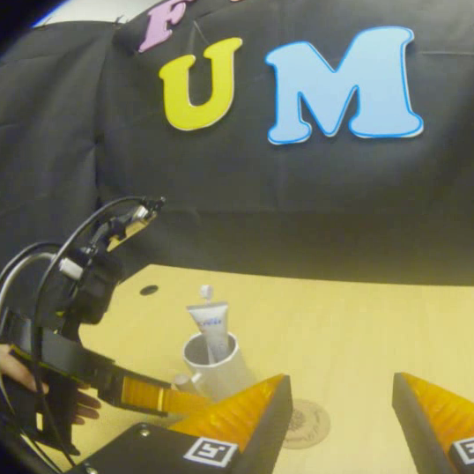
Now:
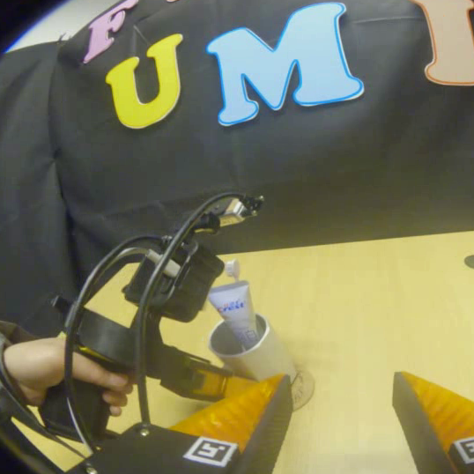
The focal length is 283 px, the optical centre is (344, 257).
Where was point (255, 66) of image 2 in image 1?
[314, 85]
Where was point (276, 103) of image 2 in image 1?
[330, 129]
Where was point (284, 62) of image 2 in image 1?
[344, 85]
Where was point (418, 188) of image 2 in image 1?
[461, 236]
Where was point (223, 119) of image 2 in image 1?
[273, 136]
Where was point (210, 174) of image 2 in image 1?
[251, 192]
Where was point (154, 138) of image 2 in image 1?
[200, 144]
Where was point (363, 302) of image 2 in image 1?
[387, 351]
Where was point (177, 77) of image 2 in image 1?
[232, 84]
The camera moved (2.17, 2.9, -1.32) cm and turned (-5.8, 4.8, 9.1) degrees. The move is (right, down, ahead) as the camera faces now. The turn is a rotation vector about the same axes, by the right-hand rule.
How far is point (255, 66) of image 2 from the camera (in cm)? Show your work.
Match in image 1: (314, 85)
Lens distortion: too large to triangulate
Depth ~ 46.2 cm
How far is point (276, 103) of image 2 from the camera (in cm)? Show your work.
Match in image 1: (330, 129)
Lens distortion: too large to triangulate
Depth ~ 50.6 cm
